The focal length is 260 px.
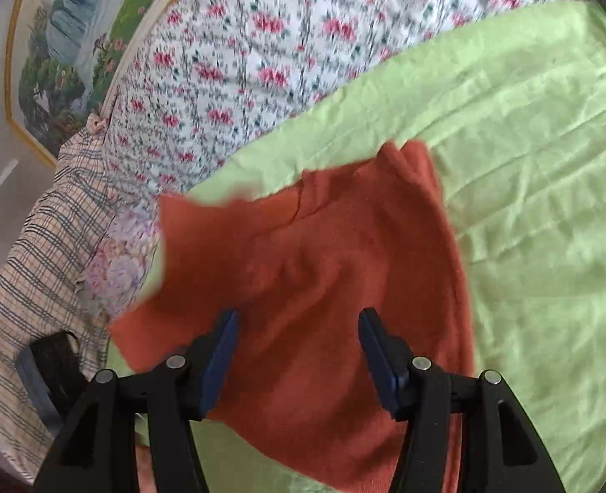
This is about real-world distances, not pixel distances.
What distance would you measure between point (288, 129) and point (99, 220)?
2.300 feet

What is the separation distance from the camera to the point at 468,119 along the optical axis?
0.605 ft

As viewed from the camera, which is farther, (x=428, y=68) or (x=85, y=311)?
(x=85, y=311)

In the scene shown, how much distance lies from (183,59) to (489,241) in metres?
0.510

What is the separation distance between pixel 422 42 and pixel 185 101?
0.425m

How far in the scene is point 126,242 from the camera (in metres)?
0.654

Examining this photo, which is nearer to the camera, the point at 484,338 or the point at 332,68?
the point at 484,338

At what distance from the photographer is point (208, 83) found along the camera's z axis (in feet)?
1.233

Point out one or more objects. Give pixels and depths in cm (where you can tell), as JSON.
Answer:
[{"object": "quilt", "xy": [258, 54], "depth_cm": 32.8}, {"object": "plaid cloth", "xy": [37, 263]}]

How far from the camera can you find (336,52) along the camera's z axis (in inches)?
12.23

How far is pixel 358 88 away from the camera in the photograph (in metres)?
0.311

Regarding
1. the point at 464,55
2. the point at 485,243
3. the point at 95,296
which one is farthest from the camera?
the point at 95,296

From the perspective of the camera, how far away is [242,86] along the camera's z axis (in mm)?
380

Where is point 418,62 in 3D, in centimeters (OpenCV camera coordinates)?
(15.5, -24.2, 25.0)

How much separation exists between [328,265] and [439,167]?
128 millimetres

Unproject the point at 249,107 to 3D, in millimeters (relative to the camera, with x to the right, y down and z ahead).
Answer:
(-97, -253, 412)

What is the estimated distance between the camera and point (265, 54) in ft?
1.081

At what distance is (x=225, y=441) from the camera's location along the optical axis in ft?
0.586
